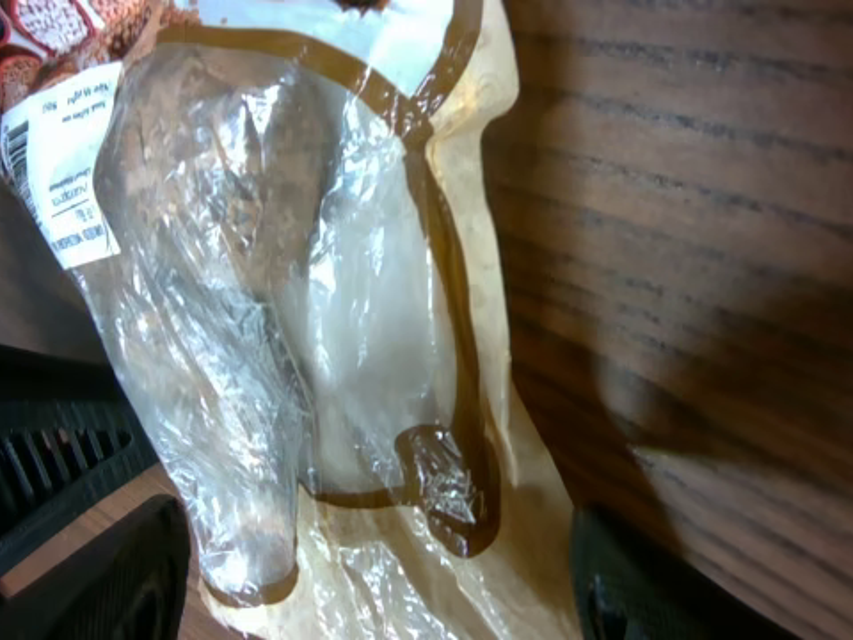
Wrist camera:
[request] What forward advance puts the fingertips level with the packet?
[reply] 0.022 m
[request] What lateral offset separates the packet from the gripper's fingertips?
[reply] left: 0.026 m
